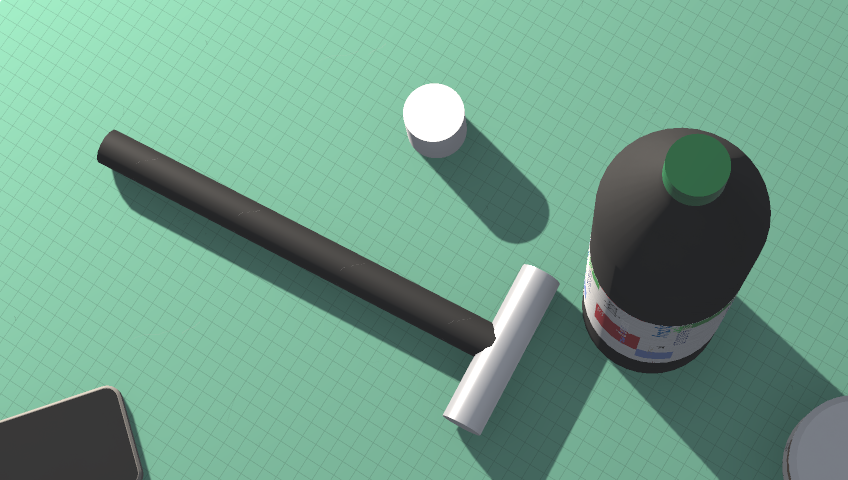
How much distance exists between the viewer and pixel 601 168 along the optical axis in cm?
104.6

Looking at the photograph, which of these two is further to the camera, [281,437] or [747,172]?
[281,437]

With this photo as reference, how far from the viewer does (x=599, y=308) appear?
91.5cm

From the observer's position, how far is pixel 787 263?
102.2cm

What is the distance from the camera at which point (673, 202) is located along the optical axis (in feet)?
2.420

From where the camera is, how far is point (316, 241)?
1022mm

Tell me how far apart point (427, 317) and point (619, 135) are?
0.592 ft

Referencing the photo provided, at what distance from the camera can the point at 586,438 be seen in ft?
3.290

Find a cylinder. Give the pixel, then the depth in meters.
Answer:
(435, 120), 1.025 meters

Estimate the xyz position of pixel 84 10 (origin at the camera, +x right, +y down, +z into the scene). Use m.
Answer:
(-0.236, -0.160, 1.100)

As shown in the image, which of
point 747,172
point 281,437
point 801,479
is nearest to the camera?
point 747,172

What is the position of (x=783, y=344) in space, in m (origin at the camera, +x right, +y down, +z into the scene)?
(0.229, 0.067, 1.009)

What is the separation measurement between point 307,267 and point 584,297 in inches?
7.16

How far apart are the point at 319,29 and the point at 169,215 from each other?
16.4 centimetres

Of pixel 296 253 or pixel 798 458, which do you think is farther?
pixel 296 253

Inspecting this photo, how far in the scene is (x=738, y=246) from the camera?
2.529 ft

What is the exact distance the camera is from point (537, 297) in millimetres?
1002

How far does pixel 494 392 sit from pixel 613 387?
0.079m
